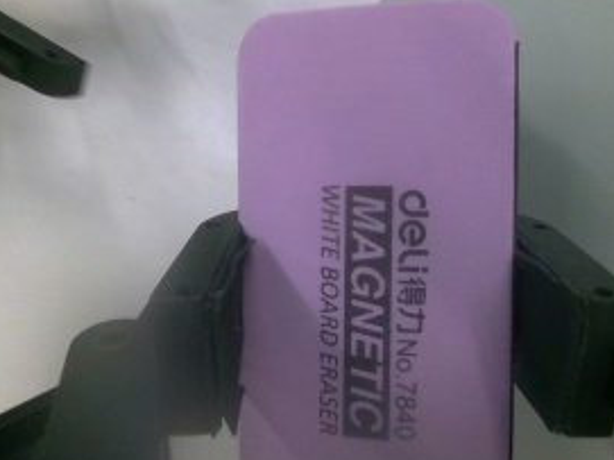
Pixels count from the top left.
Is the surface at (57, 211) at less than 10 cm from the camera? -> no
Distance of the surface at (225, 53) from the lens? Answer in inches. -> 10.7 in
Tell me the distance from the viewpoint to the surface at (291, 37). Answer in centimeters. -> 7.8 cm
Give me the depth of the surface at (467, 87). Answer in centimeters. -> 7.2 cm
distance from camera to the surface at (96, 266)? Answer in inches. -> 8.2 in
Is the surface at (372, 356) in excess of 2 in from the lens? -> yes
